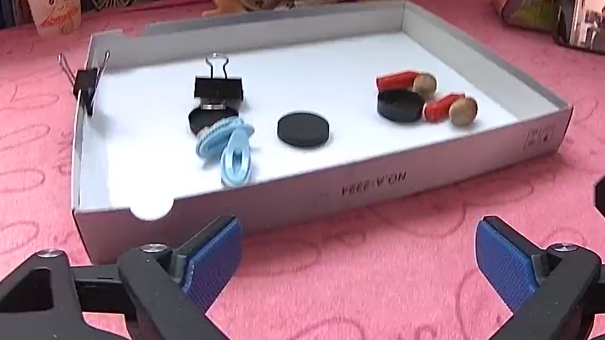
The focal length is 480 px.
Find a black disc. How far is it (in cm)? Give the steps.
Position in the image: (303, 128)
Endpoints: (277, 130), (329, 130)
Size in pixels = 329 - 277 = 52 px
Physical size: about 3.3 cm
Distance = focal length * physical size / size in pixels = 480 * 3.3 / 52 = 30.5 cm
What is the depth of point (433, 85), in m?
0.363
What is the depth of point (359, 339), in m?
0.183
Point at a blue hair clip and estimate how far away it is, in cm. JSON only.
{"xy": [231, 149], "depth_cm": 26.3}
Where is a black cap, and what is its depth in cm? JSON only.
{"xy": [399, 106], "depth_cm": 33.5}
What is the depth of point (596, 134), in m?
0.344
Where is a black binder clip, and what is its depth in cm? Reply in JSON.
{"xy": [218, 88], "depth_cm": 32.0}
